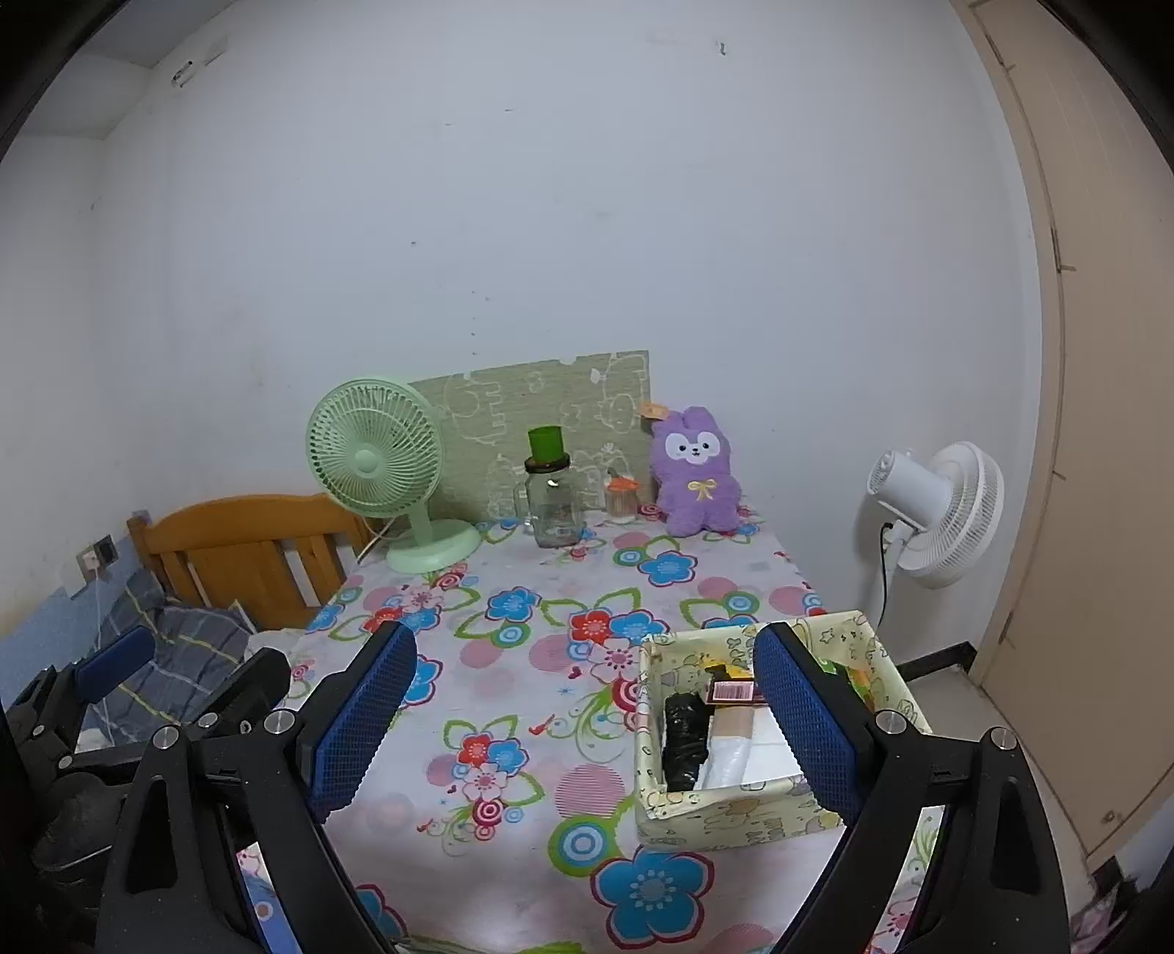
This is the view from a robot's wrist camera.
**Quick one: depth of the purple plush rabbit? No need to be exact.**
70 cm

**the purple plush rabbit how wide
No need to be exact.**
13 cm

**Quick check: how far is the purple plush rabbit at (x=694, y=474) from the yellow patterned fabric box at (x=723, y=812)? No need to be exact.**
54 cm

